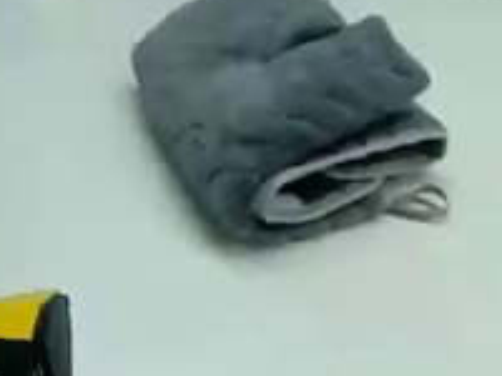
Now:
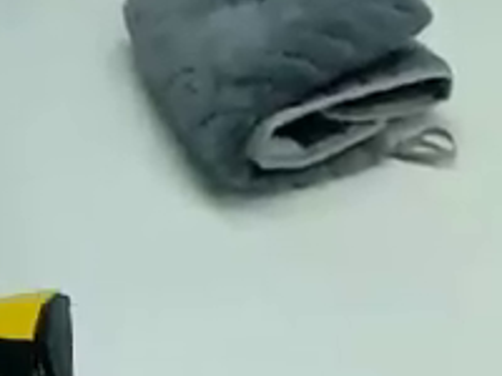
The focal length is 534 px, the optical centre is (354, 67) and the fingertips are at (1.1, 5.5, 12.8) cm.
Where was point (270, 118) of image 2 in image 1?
[274, 177]
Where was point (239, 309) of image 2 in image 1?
[242, 354]
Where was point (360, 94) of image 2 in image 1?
[360, 154]
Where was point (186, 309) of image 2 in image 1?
[192, 352]
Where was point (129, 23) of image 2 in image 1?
[136, 69]
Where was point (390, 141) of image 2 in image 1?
[386, 198]
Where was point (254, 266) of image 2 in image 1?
[257, 314]
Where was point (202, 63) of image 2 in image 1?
[209, 120]
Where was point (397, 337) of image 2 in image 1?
out of view
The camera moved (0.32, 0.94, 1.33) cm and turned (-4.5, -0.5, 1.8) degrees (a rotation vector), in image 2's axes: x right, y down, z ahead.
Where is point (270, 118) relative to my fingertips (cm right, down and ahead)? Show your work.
Match in image 1: (274, 177)
Lens distortion: too large to triangulate
Depth ≈ 22.0 cm
Right of the camera = (x - centre x) × depth / focal length = (270 - 354) × 22.0 / 534 = -3.5 cm
Down from the camera = (y - centre y) × depth / focal length = (118 - 67) × 22.0 / 534 = 2.1 cm
Offset = (right, down, depth) - fingertips = (-3.5, 2.1, 22.0) - (1.1, 5.5, 12.8) = (-4.6, -3.4, 9.2) cm
Between the fingers? no
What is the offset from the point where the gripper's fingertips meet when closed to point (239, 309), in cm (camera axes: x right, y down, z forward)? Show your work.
Match in image 1: (242, 354)
Lens distortion: too large to triangulate
Depth ≈ 16.9 cm
Right of the camera ≈ -4.0 cm
Down from the camera ≈ 8.5 cm
Offset = (right, down, depth) - fingertips = (-4.0, 8.5, 16.9) - (1.1, 5.5, 12.8) = (-5.1, 3.0, 4.1) cm
Between the fingers? no
